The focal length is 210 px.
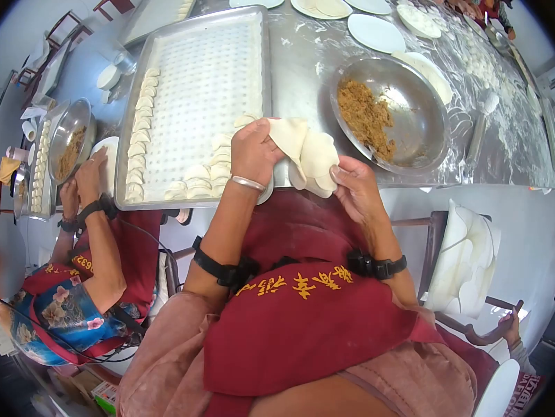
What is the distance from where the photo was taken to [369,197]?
0.32 meters

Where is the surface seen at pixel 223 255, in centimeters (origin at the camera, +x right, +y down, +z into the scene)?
(-7.9, 6.9, 30.1)

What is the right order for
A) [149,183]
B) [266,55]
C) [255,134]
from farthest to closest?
[149,183], [266,55], [255,134]

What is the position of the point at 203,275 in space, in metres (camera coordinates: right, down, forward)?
(-0.110, 0.100, 0.294)

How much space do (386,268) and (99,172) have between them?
2.161ft

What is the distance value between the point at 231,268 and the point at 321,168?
21.0cm

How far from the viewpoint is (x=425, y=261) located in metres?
0.62

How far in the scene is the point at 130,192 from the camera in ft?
1.39

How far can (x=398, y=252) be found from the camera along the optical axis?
0.32 meters

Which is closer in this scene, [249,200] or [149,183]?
[249,200]

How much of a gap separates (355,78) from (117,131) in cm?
64.9

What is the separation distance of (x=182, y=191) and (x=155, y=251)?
28.4cm

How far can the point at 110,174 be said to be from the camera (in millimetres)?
444

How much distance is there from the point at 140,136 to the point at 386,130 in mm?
594

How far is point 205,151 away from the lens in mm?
443

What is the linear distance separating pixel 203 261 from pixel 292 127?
24.9 centimetres

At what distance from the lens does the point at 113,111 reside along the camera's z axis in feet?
1.52

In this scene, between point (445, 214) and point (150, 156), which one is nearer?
point (150, 156)

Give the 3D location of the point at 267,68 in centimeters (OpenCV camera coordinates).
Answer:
(-2.0, -30.6, 39.9)

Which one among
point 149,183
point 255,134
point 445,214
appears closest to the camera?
point 255,134

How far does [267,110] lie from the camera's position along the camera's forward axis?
0.40 meters

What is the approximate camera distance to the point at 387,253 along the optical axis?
32.0 cm

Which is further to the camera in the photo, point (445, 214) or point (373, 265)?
point (445, 214)
